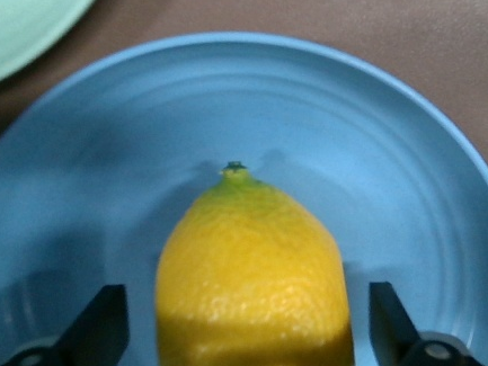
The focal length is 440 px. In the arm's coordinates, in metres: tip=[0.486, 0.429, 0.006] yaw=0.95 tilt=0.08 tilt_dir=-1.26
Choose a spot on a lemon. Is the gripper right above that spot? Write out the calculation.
Lemon: at (254, 313)
Spot straight below the gripper: (251, 280)
Offset right in the picture: about 0.007 m
Offset up in the picture: about 0.023 m (measured parallel to the ground, though from here the point appears below the landing spot)
Picture right, in the arm's axes = (cos(yaw), sin(yaw)) = (cos(0.95), sin(0.95)) = (0.582, 0.813)
Picture up, in the arm's axes = (-sin(yaw), cos(yaw)) = (-0.813, 0.582)
Move = offset right * picture right + offset up * picture up = 0.007 * (0.582, 0.813) + 0.023 * (-0.813, 0.582) = (-0.015, 0.019) m
Target = tip + move = (0.486, 0.429) + (-0.015, 0.019) = (0.471, 0.448) m
Distance to move = sqrt((-0.015)^2 + 0.019^2) = 0.024 m
Lined up (within 0.02 m)? 0.024 >= 0.02, so no
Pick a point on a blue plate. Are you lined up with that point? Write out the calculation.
Blue plate: at (78, 197)
Spot straight below the gripper: (251, 280)
Offset right in the picture: about -0.062 m
Offset up in the picture: about 0.037 m
Picture right, in the arm's axes = (cos(yaw), sin(yaw)) = (cos(0.95), sin(0.95)) = (0.582, 0.813)
Picture up, in the arm's axes = (-sin(yaw), cos(yaw)) = (-0.813, 0.582)
Move = offset right * picture right + offset up * picture up = -0.062 * (0.582, 0.813) + 0.037 * (-0.813, 0.582) = (-0.066, -0.029) m
Target = tip + move = (0.486, 0.429) + (-0.066, -0.029) = (0.420, 0.400) m
Distance to move = sqrt((-0.066)^2 + (-0.029)^2) = 0.072 m
Lined up (within 0.02 m)? 0.072 >= 0.02, so no
